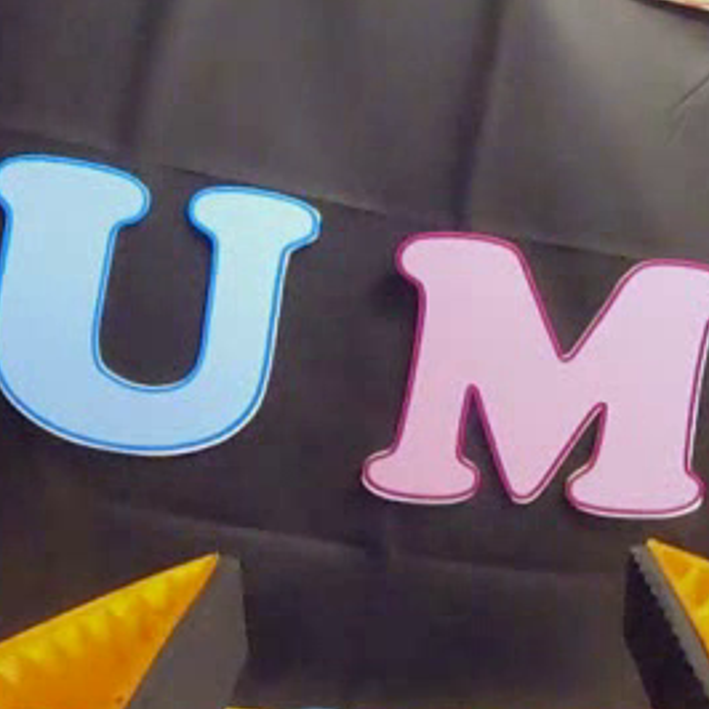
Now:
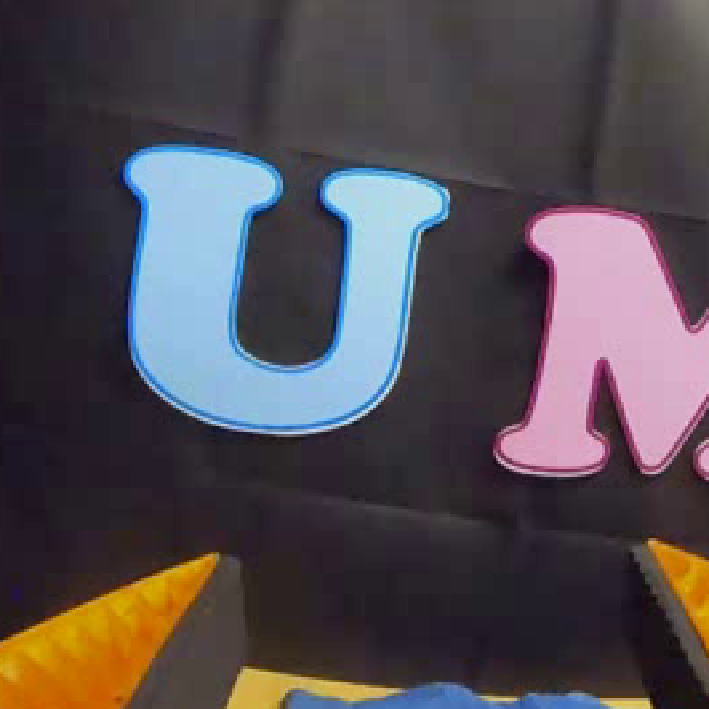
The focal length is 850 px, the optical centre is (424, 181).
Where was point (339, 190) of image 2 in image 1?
[208, 207]
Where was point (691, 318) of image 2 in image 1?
[563, 346]
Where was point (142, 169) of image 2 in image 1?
[9, 178]
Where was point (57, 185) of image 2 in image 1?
out of view
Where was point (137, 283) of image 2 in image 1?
[0, 295]
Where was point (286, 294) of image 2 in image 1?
[151, 311]
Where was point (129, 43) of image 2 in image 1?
[5, 49]
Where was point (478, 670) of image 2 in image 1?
[351, 695]
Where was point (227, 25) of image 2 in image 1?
[105, 34]
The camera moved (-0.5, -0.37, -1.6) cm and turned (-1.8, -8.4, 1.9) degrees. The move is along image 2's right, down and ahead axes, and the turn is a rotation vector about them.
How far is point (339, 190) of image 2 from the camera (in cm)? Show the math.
In image 1: (208, 207)
Lens distortion: small
Corrected for the turn = (208, 207) rotated by (1.8, 8.4, -1.9) degrees = (337, 185)
Shift in y = 185 - 190 = -5 px, too small to triangulate
Depth: about 94.8 cm
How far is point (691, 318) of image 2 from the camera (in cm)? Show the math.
In image 1: (563, 346)
Lens distortion: too large to triangulate
Depth: about 89.0 cm
